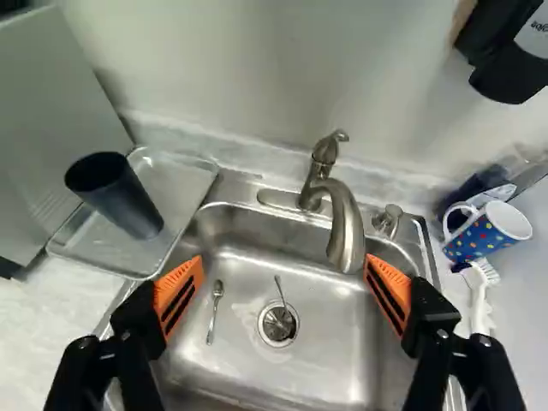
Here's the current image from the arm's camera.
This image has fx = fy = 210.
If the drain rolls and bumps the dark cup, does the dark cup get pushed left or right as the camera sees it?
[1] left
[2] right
1
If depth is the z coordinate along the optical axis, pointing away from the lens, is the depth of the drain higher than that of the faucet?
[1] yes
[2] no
1
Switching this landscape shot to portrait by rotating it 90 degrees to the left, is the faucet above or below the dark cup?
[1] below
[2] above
2
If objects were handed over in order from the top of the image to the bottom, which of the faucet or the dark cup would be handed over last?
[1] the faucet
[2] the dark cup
1
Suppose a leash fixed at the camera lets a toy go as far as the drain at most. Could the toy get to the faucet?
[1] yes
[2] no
1
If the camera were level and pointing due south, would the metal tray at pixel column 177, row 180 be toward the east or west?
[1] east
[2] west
1
